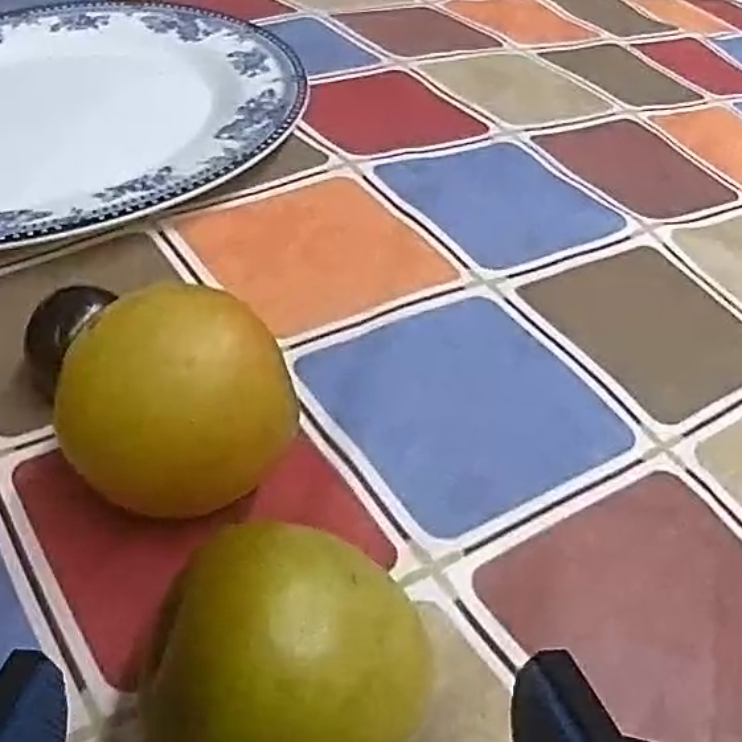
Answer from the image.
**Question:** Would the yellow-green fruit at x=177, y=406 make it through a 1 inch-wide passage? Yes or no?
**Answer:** No

